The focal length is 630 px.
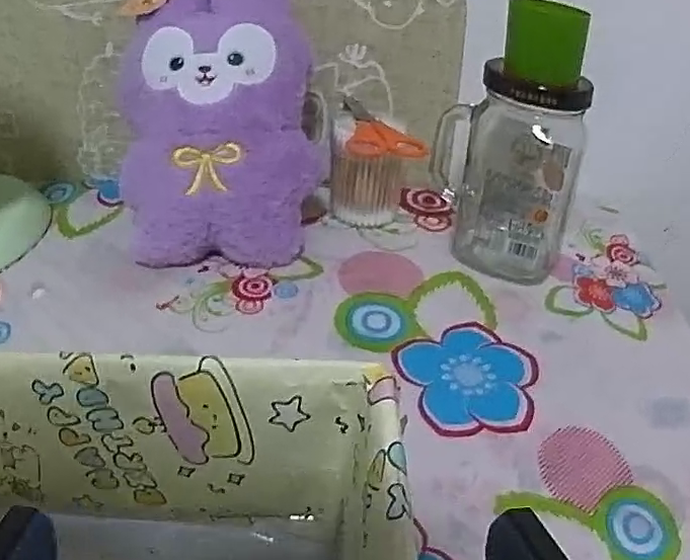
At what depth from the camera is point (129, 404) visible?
20.4 centimetres

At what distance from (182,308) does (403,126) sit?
0.247 metres

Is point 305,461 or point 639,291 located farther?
point 639,291

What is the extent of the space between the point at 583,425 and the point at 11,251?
1.323ft

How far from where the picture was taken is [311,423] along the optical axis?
21.1cm

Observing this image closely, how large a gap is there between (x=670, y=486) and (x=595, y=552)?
0.222ft

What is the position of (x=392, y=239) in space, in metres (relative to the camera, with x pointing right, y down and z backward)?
(0.035, -0.030, -0.460)

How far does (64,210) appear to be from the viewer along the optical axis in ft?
1.584

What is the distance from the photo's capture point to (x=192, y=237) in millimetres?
401

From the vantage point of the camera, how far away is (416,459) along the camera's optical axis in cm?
29.3

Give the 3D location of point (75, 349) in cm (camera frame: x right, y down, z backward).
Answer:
(-15.9, 4.0, -34.4)

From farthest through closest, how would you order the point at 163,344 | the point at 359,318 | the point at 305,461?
the point at 359,318 > the point at 163,344 > the point at 305,461

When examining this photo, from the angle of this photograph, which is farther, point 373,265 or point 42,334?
point 373,265

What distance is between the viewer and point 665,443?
0.309m

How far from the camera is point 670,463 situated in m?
0.297

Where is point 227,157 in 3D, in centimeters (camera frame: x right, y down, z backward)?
(-7.3, -7.9, -38.8)

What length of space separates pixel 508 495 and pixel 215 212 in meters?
0.247

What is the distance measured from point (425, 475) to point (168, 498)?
123 millimetres

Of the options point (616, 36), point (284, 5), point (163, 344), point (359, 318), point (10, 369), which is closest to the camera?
point (10, 369)

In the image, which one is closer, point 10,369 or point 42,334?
point 10,369

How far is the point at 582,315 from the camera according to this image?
15.76 inches

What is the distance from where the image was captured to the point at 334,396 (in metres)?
0.207

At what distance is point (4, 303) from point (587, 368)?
37.9 cm
